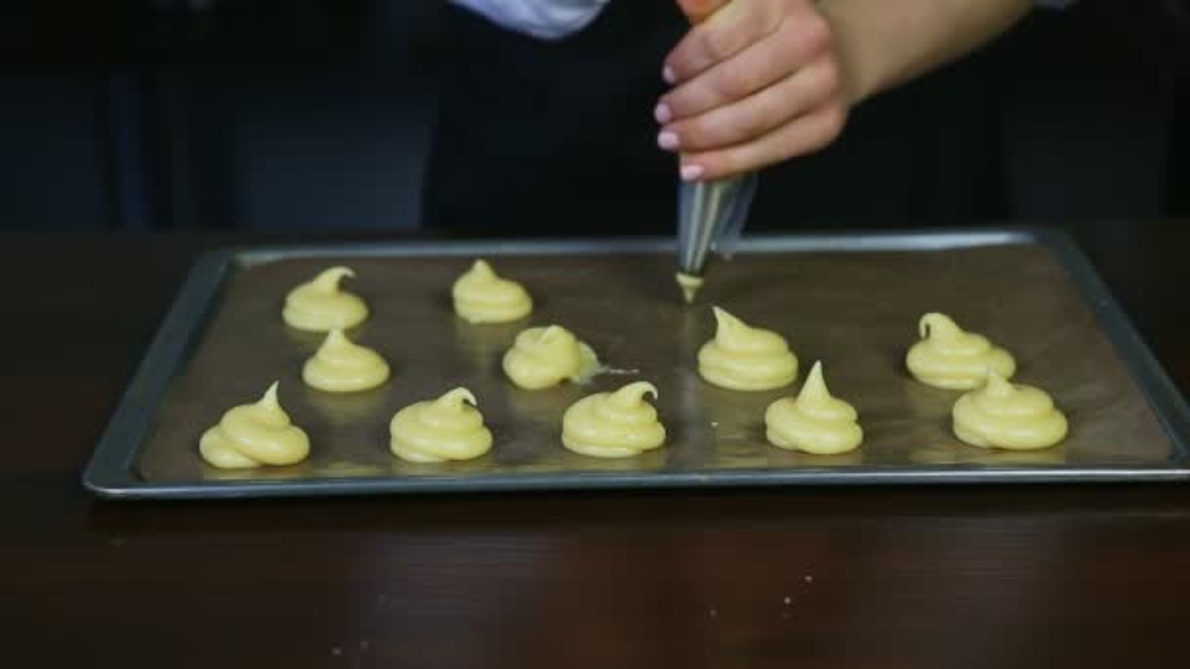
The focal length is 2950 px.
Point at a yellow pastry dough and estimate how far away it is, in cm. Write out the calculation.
Location: (1008, 417)
Endpoints: (954, 411), (1067, 425)
Apparent size = √((1067 − 954)² + (425 − 411)²) = 114 px
Physical size ≈ 4.5 cm
Distance = focal length × physical size / apparent size = 2950 × 4.5 / 114 = 116.4 cm
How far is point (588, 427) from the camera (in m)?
1.160
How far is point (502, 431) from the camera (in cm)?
118.9
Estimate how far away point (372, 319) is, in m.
1.318
